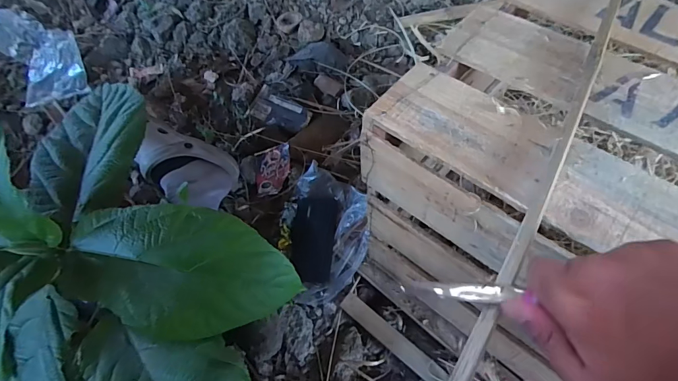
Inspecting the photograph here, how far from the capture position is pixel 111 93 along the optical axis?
479mm

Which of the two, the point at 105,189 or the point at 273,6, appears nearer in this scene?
the point at 105,189

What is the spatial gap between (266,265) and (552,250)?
0.261 meters

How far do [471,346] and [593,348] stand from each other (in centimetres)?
6.8

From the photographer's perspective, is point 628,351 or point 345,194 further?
point 345,194

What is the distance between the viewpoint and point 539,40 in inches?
16.20

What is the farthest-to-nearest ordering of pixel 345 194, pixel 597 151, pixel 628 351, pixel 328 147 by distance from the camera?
pixel 328 147
pixel 345 194
pixel 597 151
pixel 628 351

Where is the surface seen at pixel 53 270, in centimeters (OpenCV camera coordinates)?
(-25.4, 7.1, 34.2)

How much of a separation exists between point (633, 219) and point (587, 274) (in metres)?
0.130

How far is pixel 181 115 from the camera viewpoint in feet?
2.881

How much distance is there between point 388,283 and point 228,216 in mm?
382

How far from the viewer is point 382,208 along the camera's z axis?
495mm

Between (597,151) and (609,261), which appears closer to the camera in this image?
(609,261)

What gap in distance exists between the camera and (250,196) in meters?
0.792

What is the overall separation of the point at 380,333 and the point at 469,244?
31.2 cm

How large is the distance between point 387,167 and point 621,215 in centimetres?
20.7

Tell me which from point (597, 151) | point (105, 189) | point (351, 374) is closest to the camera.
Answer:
point (597, 151)

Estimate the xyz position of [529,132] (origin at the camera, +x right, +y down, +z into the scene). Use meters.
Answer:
(0.175, -0.053, 0.354)

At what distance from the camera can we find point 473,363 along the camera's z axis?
244 millimetres

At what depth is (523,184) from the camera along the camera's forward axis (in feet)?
1.072

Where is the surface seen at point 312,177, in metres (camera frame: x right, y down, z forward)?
(-0.050, -0.024, 0.734)

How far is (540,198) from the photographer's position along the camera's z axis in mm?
303

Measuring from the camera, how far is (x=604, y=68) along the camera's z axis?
38.2 cm
